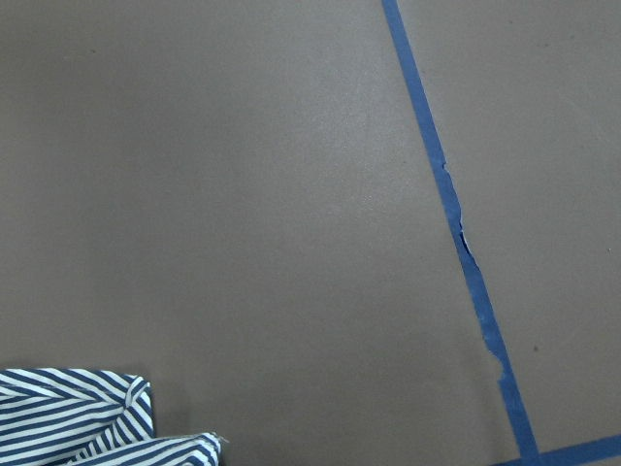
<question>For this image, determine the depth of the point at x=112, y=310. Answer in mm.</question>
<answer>~279mm</answer>
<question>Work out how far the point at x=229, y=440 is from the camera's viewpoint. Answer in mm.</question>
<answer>~255mm</answer>
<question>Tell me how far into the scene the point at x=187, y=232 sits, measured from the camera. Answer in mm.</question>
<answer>~288mm</answer>
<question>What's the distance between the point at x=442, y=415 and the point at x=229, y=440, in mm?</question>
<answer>~121mm</answer>
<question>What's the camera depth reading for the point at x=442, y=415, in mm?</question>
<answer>~250mm</answer>
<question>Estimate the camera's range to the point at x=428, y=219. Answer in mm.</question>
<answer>~279mm</answer>
